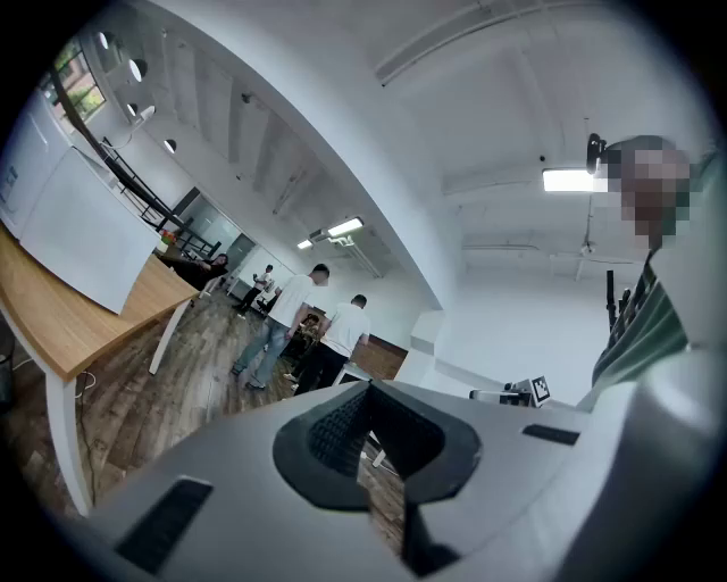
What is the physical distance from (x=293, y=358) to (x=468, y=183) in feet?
14.819

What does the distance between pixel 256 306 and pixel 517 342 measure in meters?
7.102

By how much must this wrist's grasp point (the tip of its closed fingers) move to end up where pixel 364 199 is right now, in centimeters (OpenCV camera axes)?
(-2.5, -91.4, 130.4)

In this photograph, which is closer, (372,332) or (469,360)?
(469,360)

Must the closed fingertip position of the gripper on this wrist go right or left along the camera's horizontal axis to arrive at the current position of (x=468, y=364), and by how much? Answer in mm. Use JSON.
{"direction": "right", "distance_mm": 1310}

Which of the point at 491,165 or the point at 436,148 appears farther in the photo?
the point at 436,148

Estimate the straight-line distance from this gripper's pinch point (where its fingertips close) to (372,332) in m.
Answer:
3.389

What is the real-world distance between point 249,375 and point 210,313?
181.8 cm

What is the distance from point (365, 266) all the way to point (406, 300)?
1491mm

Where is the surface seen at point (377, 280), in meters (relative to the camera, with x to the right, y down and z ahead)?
(0.289, -0.391, 4.222)

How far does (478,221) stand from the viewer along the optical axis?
2.114 meters

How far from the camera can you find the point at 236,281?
16.924 feet

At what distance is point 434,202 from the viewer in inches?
77.09

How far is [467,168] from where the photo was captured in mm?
1675

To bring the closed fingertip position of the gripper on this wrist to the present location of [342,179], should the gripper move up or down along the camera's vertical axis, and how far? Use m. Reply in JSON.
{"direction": "up", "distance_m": 1.069}

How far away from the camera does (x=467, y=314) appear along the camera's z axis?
7.531 feet

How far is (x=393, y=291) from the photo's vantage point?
145.70 inches

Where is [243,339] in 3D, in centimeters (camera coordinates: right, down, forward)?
(-231.2, 81.9, 280.7)

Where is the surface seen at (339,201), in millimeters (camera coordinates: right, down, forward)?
(-593, -2081, 3490)

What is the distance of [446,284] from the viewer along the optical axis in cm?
234.3

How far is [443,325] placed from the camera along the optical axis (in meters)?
2.302

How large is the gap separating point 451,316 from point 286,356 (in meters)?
3.452

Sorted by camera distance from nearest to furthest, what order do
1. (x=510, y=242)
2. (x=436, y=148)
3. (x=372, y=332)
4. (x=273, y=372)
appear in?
(x=436, y=148)
(x=510, y=242)
(x=273, y=372)
(x=372, y=332)

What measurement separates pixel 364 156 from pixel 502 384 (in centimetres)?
279.4

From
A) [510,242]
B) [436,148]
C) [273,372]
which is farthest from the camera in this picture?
[273,372]

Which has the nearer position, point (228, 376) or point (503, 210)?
point (228, 376)

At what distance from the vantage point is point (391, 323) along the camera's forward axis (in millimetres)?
3269
